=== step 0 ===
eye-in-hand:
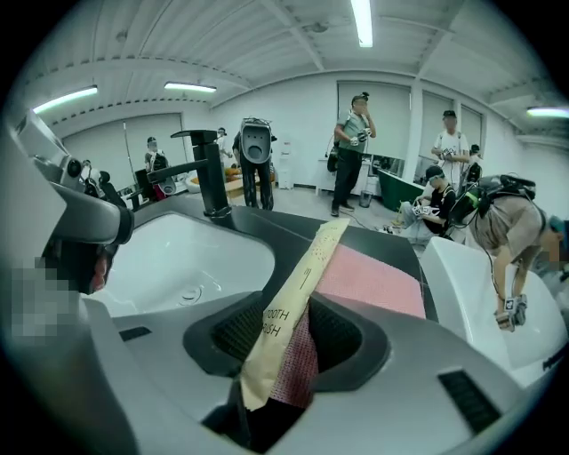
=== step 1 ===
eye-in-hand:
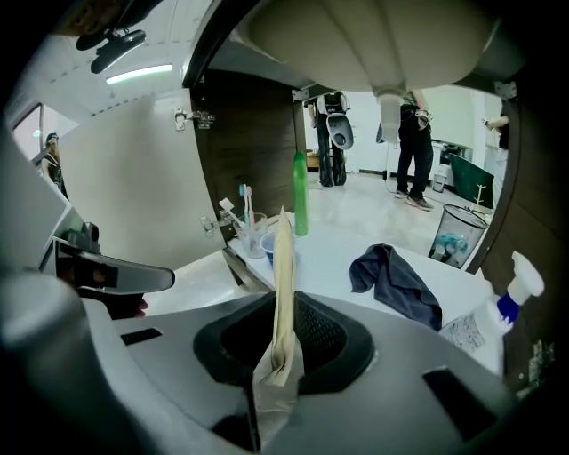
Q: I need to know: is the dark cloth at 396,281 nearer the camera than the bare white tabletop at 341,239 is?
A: yes
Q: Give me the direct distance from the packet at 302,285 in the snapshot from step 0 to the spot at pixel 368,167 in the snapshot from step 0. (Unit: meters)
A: The packet at 302,285 in the snapshot from step 0 and the spot at pixel 368,167 in the snapshot from step 0 sit about 2.9 m from each other.
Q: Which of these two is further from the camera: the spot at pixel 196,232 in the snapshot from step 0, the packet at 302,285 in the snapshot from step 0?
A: Seen from the camera, of the spot at pixel 196,232 in the snapshot from step 0 and the packet at 302,285 in the snapshot from step 0 the further one is the spot at pixel 196,232 in the snapshot from step 0.
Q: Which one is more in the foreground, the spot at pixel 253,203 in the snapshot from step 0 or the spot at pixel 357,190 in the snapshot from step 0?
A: The spot at pixel 253,203 in the snapshot from step 0 and the spot at pixel 357,190 in the snapshot from step 0 differ in depth, and the closer of them is the spot at pixel 253,203 in the snapshot from step 0.
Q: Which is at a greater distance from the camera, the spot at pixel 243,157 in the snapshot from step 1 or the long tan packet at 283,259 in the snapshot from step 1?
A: Of the two, the spot at pixel 243,157 in the snapshot from step 1 and the long tan packet at 283,259 in the snapshot from step 1, the farther is the spot at pixel 243,157 in the snapshot from step 1.
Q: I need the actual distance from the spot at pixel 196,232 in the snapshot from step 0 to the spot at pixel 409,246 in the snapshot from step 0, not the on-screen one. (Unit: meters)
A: The distance separating the spot at pixel 196,232 in the snapshot from step 0 and the spot at pixel 409,246 in the snapshot from step 0 is roughly 0.4 m.
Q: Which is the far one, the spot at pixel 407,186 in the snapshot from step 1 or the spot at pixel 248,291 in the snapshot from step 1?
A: Of the spot at pixel 407,186 in the snapshot from step 1 and the spot at pixel 248,291 in the snapshot from step 1, the more remote from the camera is the spot at pixel 407,186 in the snapshot from step 1.
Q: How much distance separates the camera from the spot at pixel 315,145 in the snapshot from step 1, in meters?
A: The distance from the camera to the spot at pixel 315,145 in the snapshot from step 1 is 3.7 m.
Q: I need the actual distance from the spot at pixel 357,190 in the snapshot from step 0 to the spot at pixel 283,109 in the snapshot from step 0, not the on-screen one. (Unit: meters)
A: distance from the spot at pixel 357,190 in the snapshot from step 0 to the spot at pixel 283,109 in the snapshot from step 0 is roughly 2.7 m
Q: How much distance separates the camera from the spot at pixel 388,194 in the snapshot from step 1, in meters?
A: The spot at pixel 388,194 in the snapshot from step 1 lies at roughly 1.4 m from the camera.
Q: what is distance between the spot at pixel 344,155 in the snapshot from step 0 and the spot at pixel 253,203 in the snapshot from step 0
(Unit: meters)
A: Between the spot at pixel 344,155 in the snapshot from step 0 and the spot at pixel 253,203 in the snapshot from step 0, the distance is 1.4 m.
